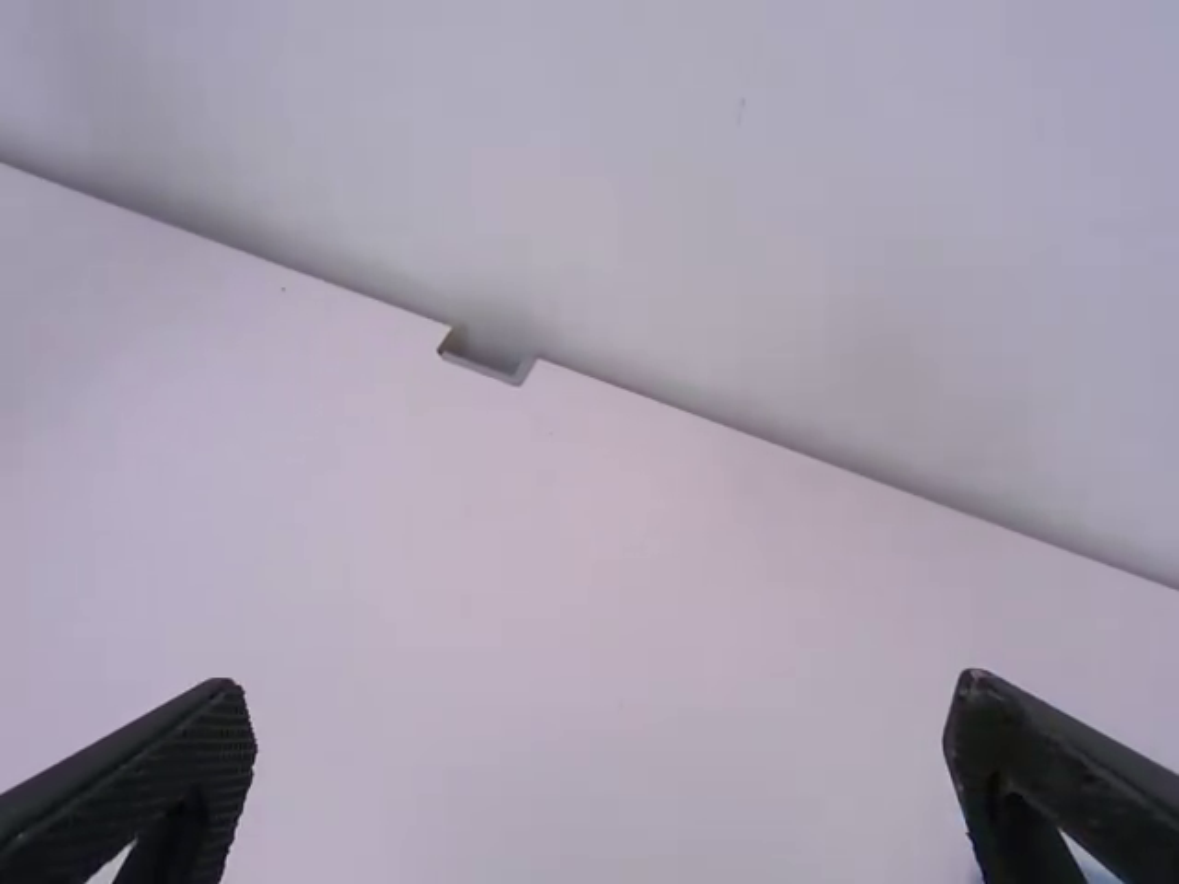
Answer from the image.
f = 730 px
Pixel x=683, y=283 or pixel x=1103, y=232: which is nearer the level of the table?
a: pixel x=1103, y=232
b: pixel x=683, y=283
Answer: b
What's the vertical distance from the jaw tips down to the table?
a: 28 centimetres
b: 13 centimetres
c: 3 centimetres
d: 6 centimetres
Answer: a
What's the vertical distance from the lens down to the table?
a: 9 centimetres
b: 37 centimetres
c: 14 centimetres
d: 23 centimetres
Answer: b
